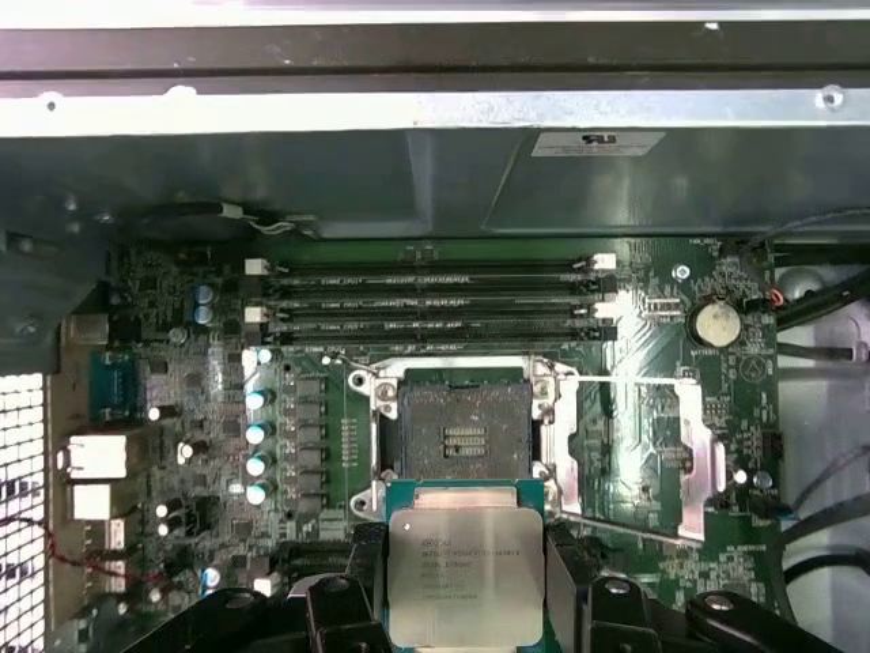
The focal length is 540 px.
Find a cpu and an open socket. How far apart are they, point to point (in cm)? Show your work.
Cpu: pixel (461, 576), depth ≈ 14.7 cm
Open socket: pixel (462, 429), depth ≈ 23.9 cm
Offset in the image plane ≈ 2.4 cm
Depth offset = 23.9 − 14.7 = 9.2 cm
Distance = √(offset in the image plane² + depth offset²) = √(2.4² + 9.2²) = 9.5 cm
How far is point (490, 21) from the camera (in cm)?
9.4
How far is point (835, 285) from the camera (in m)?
0.257
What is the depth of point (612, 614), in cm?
9.9
